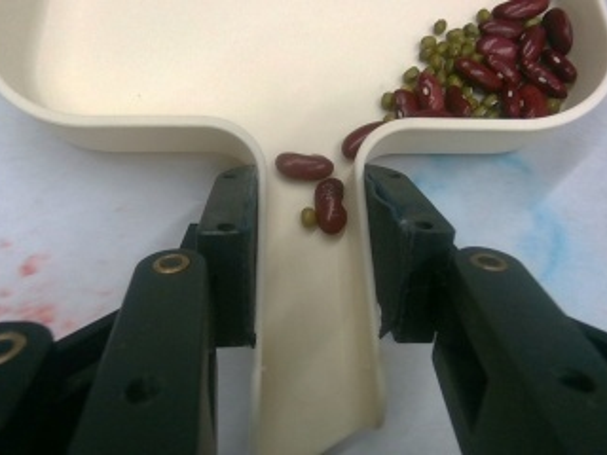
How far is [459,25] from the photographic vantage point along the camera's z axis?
0.420 feet

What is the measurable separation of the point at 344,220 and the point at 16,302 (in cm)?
9.2

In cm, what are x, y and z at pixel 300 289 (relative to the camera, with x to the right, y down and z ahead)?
(-0.1, 1.5, 10.0)

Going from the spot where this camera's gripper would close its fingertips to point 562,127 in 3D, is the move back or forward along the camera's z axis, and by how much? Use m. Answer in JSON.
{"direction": "forward", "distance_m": 0.023}

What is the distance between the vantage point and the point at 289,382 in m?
0.094

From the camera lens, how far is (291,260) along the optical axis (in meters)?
0.102

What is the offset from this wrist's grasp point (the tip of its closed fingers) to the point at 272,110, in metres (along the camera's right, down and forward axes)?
(-0.009, -0.028, 0.008)

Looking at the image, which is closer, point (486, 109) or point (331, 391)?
point (331, 391)

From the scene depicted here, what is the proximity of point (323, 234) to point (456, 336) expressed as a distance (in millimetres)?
47

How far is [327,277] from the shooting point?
10.1 cm

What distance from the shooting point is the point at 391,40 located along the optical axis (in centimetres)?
12.6

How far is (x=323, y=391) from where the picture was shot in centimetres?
9.4

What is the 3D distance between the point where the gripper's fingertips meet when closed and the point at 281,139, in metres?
0.021

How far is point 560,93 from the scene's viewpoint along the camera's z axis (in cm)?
11.2

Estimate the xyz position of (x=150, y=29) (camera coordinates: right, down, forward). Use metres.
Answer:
(-0.046, -0.060, 0.121)

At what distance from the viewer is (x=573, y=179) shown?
0.126m

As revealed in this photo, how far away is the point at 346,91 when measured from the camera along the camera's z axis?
11.9 cm

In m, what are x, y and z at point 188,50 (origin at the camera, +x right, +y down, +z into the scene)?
(-0.034, -0.053, 0.120)

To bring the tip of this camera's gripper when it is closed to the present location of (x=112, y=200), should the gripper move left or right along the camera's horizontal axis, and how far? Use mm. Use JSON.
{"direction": "left", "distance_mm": 56}

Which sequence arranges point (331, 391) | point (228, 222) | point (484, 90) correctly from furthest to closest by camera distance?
point (484, 90) → point (331, 391) → point (228, 222)

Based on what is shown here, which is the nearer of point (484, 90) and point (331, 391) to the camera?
point (331, 391)

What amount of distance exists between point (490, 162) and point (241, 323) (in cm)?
9.6

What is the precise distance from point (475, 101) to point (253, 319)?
0.291 ft

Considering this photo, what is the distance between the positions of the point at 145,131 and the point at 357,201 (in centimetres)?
5.1

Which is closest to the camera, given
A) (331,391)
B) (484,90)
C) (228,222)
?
(228,222)

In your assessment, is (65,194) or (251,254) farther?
(65,194)
